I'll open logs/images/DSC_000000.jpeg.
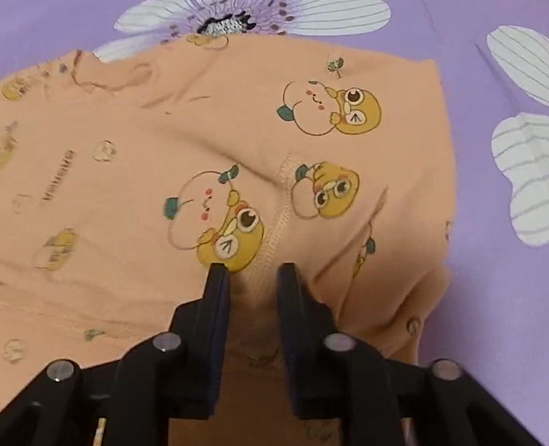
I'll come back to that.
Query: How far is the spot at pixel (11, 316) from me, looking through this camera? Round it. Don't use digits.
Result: thirteen centimetres
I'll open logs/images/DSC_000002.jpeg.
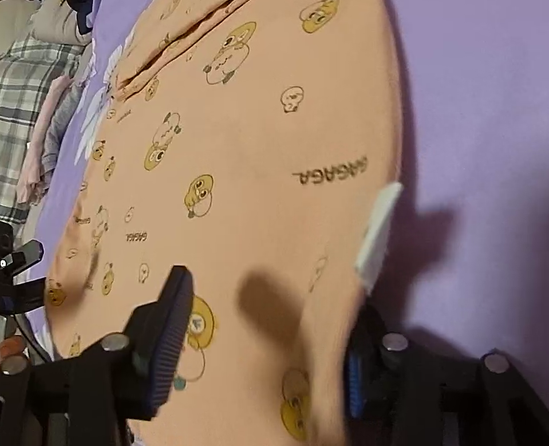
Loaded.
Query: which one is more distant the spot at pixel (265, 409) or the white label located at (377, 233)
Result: the spot at pixel (265, 409)
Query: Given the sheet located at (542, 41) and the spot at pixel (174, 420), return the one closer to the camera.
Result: the sheet located at (542, 41)
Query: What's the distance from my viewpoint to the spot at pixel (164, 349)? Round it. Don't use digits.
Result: eight centimetres
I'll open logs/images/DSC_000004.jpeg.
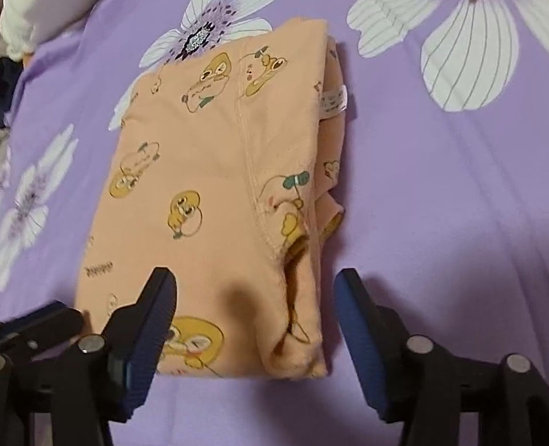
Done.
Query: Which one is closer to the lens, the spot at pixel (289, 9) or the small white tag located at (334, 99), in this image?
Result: the small white tag located at (334, 99)
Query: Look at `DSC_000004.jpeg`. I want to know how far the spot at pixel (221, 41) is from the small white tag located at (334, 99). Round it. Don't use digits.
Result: nineteen centimetres
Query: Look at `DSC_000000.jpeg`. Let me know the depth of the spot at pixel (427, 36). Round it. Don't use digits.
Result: eighteen centimetres
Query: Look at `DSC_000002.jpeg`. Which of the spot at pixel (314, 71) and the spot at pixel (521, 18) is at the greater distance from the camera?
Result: the spot at pixel (314, 71)
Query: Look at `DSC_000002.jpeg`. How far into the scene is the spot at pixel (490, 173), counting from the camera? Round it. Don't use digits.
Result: eight centimetres
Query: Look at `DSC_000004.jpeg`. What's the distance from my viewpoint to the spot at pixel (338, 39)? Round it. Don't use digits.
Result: twenty-one centimetres
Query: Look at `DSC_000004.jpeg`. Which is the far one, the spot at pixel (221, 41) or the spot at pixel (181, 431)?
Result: the spot at pixel (221, 41)
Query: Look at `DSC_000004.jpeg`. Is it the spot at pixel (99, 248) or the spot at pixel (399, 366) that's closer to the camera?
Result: the spot at pixel (399, 366)
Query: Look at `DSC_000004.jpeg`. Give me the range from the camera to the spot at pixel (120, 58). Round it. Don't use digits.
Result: forty-four centimetres
